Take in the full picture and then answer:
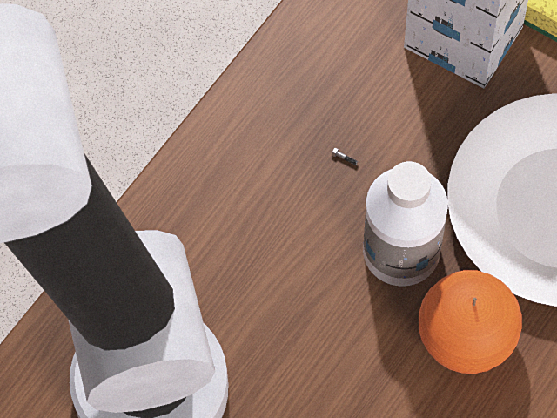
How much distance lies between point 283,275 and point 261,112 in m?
0.14

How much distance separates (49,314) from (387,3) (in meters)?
0.37

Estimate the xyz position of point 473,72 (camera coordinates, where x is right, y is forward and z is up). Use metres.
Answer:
(0.151, 1.477, 0.105)

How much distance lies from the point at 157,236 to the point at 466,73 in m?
0.35

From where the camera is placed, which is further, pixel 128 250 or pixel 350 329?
pixel 350 329

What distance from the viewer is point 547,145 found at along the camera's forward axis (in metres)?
1.46

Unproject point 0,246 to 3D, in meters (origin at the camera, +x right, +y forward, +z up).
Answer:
(-0.318, 2.184, -0.042)

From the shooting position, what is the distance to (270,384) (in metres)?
1.39

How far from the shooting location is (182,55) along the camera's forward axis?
2284 millimetres

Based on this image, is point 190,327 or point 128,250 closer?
point 128,250

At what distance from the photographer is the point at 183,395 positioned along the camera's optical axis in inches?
50.29

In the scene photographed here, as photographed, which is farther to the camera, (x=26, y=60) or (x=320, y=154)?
(x=320, y=154)

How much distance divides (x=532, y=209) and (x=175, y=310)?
34.0 cm

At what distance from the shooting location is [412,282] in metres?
1.42

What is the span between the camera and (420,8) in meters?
1.44

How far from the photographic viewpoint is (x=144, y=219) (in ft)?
4.75

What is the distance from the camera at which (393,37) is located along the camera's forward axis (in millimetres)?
1510

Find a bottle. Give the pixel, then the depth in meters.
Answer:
[404, 225], 1.338 meters
